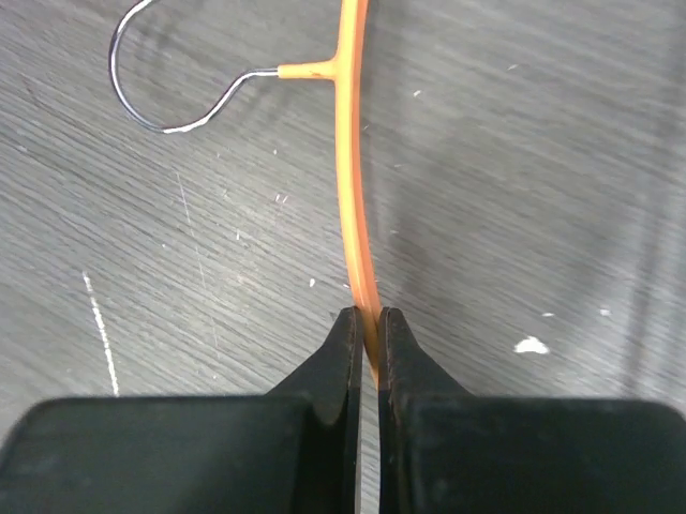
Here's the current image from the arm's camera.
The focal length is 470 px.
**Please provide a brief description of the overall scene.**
A black two-fingered gripper is holding an orange hanger with a curved metal hook. Beneath it lies a dark grey surface with a fine, streaked texture.

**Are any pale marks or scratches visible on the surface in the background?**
Yes, there are several.

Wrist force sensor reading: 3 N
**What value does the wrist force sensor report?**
It reports 3 N.

**Tell me how far into the scene the hook at (115, 66) sits, measured from the camera. In inches, please. Roughly is fine. Say it as you would aloud.**
eight inches

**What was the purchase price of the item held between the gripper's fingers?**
The purchase price cannot be determined from the photograph.

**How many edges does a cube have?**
A cube has twelve edges.

**Can you tell how far the spot at (169, 174) is from the camera? In inches, please. Roughly is fine. Say it as you would aloud.**
seven inches

**How much distance separates the camera from the spot at (43, 168)? In inches, please. Roughly is fine. Say it as you would aloud.**
eight inches

